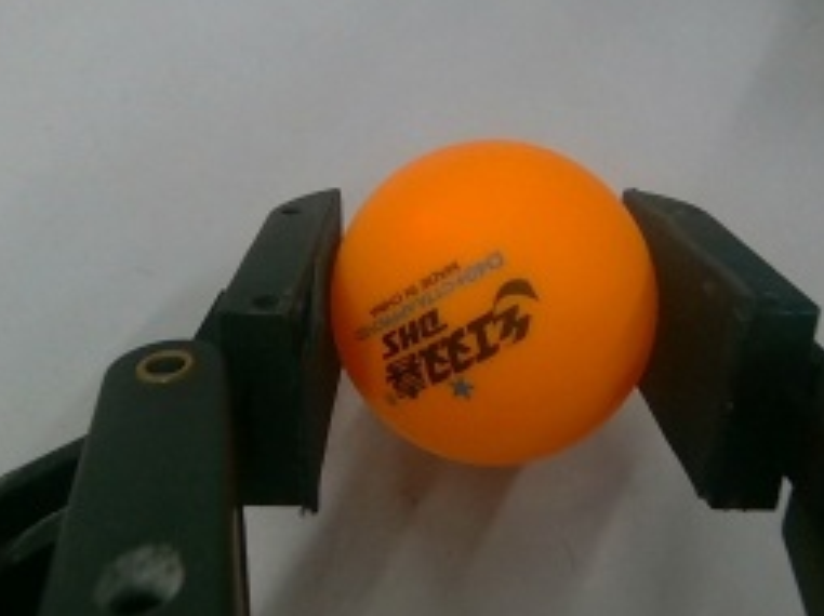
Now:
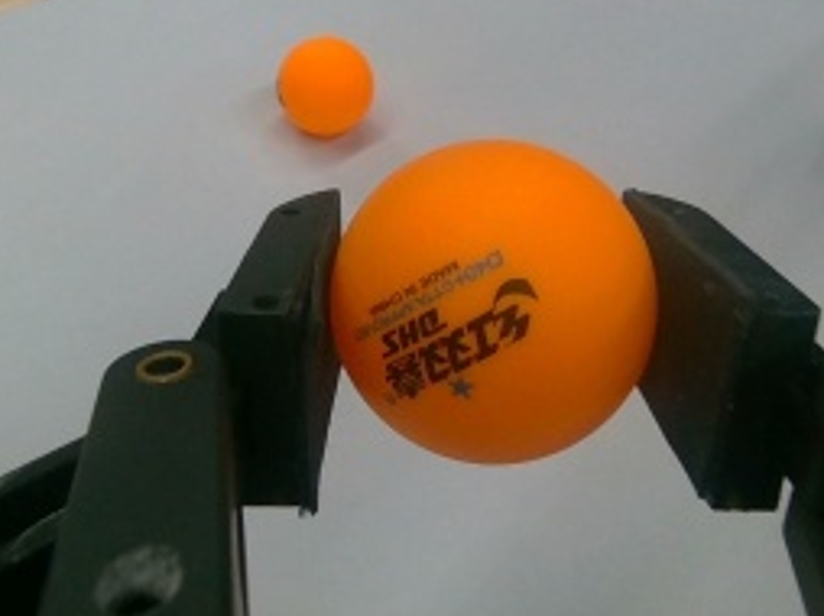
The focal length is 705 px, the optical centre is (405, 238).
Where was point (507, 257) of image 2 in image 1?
moved
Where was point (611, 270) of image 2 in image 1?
moved
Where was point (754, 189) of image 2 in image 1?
out of view
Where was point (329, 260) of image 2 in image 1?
on the gripper
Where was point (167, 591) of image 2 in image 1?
on the gripper
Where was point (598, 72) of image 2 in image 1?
out of view
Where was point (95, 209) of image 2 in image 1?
out of view
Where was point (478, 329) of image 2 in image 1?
moved
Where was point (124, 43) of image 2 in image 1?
out of view
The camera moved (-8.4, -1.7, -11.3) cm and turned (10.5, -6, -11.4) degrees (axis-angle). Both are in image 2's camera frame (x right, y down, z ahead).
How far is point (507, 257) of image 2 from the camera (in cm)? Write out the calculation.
Match in image 1: it moved, so can't triangulate
Depth by eye ≈ 8.2 cm
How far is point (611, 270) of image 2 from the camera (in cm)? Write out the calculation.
Match in image 1: it moved, so can't triangulate
Depth by eye ≈ 8.5 cm
